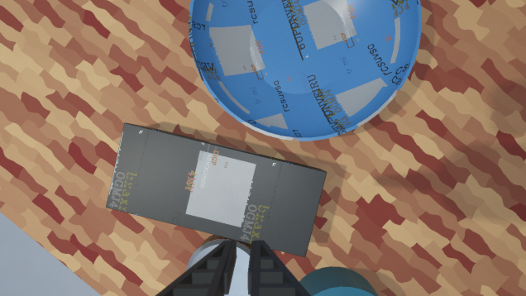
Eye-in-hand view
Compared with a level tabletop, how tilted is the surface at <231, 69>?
37°
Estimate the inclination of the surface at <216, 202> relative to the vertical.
90°
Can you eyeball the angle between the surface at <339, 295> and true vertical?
90°
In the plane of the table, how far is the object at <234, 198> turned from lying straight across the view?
14°
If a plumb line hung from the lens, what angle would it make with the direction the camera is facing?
2°
